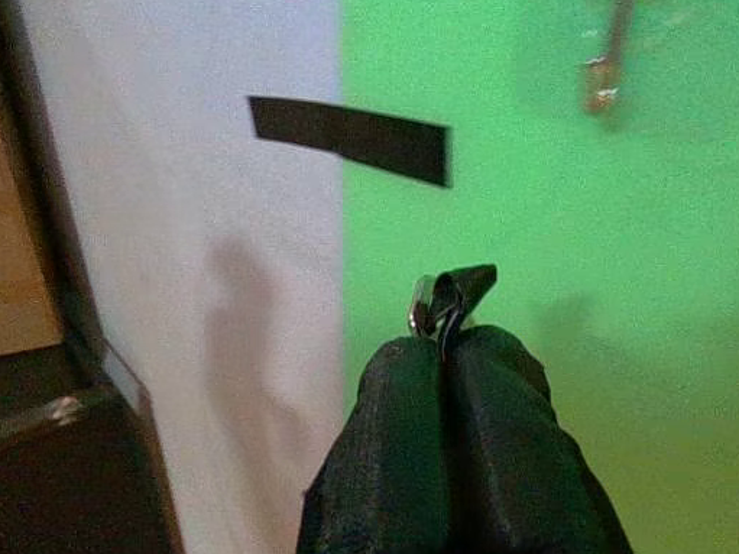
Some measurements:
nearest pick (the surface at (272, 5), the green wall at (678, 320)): The green wall at (678, 320)
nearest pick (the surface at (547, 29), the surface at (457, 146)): The surface at (547, 29)
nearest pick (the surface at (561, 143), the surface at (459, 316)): The surface at (459, 316)
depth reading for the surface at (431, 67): 15 centimeters
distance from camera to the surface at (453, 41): 15 centimeters
